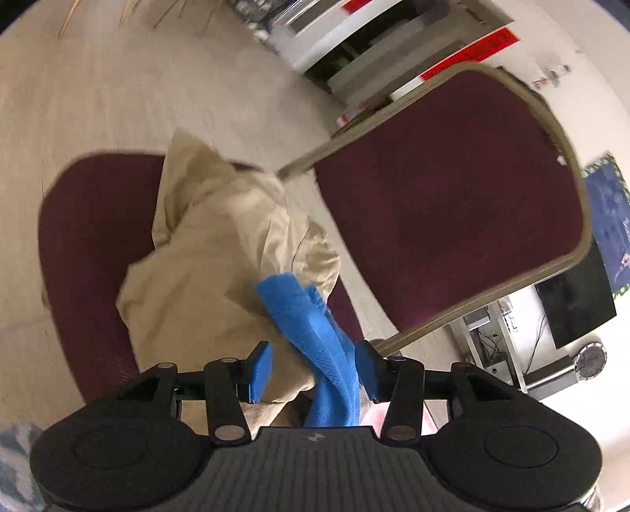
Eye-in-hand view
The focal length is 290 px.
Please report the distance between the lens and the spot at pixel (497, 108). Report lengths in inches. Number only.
14.9

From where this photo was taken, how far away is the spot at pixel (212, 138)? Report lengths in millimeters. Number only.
1189

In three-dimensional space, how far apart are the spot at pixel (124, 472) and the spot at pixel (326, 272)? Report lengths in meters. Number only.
0.385

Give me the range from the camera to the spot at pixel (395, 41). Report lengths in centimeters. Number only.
284.6

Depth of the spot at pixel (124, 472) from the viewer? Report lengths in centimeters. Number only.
4.1

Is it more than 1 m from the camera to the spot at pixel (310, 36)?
Yes.

